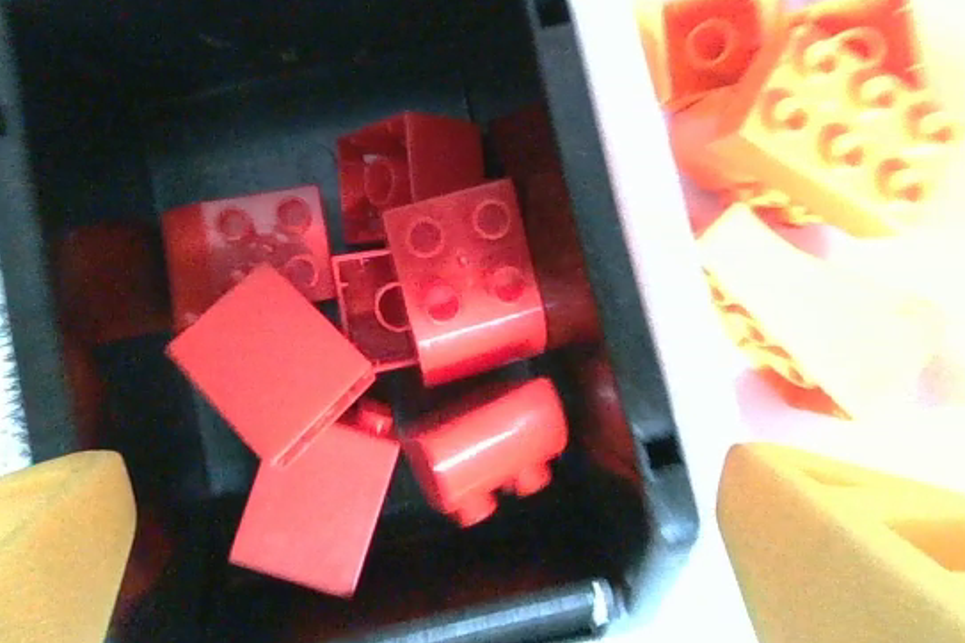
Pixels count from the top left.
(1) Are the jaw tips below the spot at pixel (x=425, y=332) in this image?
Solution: yes
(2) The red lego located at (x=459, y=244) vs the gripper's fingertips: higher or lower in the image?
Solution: higher
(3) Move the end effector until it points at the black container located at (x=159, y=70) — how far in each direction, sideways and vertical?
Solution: left 2.7 in, up 1.2 in
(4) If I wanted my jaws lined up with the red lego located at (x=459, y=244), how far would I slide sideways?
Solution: right 0.4 in
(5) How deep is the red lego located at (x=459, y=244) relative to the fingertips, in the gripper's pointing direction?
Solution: about 3.0 in
